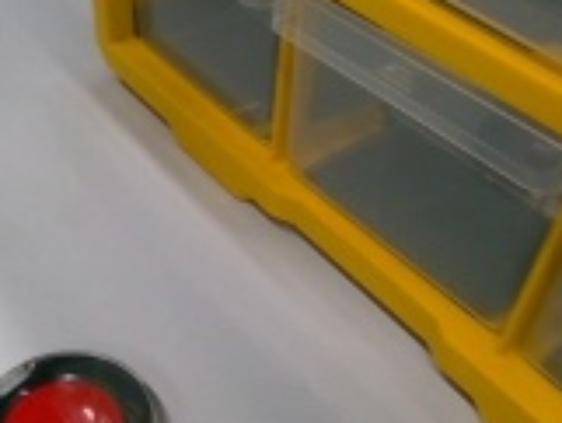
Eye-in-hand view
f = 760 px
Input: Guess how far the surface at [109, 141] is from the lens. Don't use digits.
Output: three hundred sixty-five millimetres
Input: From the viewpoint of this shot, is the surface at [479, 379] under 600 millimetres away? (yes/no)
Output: yes
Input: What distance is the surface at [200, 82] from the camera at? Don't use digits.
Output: three hundred fifty-four millimetres
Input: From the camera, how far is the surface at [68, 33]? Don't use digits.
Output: four hundred thirty-six millimetres
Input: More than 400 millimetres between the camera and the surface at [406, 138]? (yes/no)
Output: no
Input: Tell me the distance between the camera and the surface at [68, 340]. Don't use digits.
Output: two hundred seventy-five millimetres
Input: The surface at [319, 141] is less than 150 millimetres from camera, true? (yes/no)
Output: no
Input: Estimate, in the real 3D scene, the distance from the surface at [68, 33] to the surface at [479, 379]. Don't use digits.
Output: three hundred five millimetres
